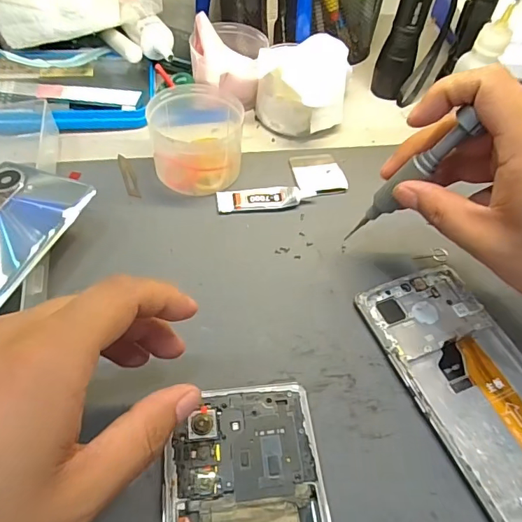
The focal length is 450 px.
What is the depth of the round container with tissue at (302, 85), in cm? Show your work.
Edge pixels: (308, 37), (307, 135)
Physical size across the view ≈ 8.0 cm
Apparent size = √((308 - 307)² + (135 - 37)²) = 98 px
Distance from the camera = focal length · physical size / apparent size = 450 · 8.0 / 98 = 36.7 cm
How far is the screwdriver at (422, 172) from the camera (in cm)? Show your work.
Edge pixels: (344, 240), (474, 109)
Physical size across the view ≈ 10.3 cm
Apparent size = √((474 - 344)² + (240 - 109)²) = 185 px
Distance from the camera = focal length · physical size / apparent size = 450 · 10.3 / 185 = 25.1 cm
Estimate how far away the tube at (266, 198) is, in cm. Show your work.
Edge pixels: (216, 200), (317, 194)
Physical size across the view ≈ 7.1 cm
Apparent size = √((317 - 216)² + (200 - 194)²) = 101 px
Distance from the camera = focal length · physical size / apparent size = 450 · 7.1 / 101 = 31.6 cm
